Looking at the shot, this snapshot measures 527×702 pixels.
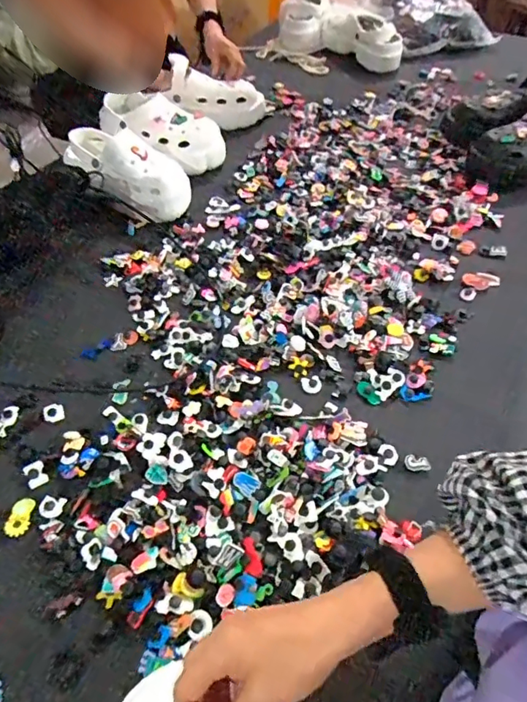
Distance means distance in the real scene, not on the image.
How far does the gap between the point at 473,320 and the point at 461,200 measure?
0.868 feet

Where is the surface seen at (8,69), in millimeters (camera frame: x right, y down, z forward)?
(-1082, -1196, 2064)

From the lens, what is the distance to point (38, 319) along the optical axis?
2.268 ft

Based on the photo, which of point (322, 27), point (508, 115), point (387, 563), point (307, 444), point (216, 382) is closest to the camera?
point (387, 563)

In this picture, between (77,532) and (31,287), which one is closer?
(77,532)

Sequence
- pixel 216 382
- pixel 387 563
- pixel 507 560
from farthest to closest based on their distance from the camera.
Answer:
pixel 216 382
pixel 387 563
pixel 507 560

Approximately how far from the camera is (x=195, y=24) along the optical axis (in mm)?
1025

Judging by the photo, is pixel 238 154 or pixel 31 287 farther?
pixel 238 154

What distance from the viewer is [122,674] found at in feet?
1.436

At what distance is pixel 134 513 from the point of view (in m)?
0.514

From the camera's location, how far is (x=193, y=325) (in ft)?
2.241

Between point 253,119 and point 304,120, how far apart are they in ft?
0.356

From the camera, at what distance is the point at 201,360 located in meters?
0.642

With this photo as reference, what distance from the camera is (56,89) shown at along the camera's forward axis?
7.076 ft

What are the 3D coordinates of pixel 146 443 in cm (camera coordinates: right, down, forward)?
(-13.7, 10.8, 56.7)

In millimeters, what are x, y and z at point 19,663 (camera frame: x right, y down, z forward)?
(-224, 287, 445)

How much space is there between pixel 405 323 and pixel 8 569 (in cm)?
55.9

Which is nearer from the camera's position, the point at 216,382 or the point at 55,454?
the point at 55,454

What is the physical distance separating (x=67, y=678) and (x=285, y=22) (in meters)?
1.339

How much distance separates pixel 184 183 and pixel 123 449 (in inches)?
19.04

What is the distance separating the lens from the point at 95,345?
675 millimetres

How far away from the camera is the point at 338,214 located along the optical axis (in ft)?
2.707

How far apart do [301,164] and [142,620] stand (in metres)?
0.783
